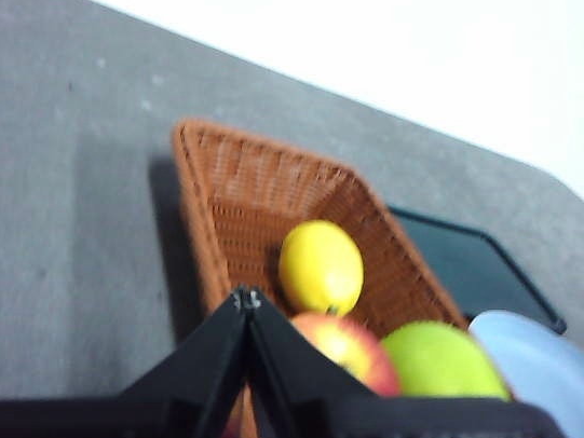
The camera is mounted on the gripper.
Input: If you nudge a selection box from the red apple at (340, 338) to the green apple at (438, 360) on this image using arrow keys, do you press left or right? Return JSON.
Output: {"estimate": "right"}
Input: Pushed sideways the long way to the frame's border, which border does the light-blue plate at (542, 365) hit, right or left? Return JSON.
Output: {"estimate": "left"}
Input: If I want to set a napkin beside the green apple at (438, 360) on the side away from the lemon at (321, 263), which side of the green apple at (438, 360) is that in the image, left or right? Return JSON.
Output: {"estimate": "right"}
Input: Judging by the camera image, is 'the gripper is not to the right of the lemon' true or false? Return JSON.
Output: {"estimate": "true"}
